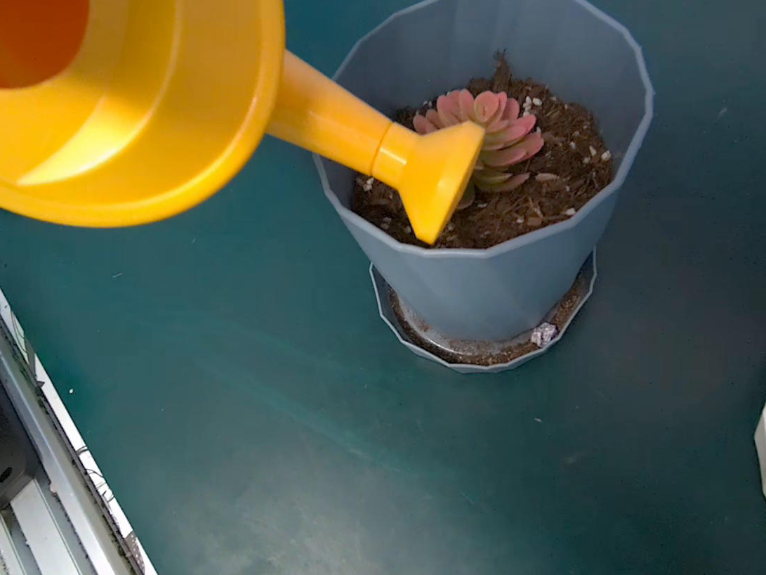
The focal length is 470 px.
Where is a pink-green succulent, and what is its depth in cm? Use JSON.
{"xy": [514, 142], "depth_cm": 22.3}
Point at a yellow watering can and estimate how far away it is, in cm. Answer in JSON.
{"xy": [83, 84], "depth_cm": 11.3}
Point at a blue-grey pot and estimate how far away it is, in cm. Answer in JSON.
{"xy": [491, 292], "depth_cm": 20.3}
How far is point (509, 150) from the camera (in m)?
0.220
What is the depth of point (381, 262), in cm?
21.6
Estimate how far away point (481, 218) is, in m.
0.227
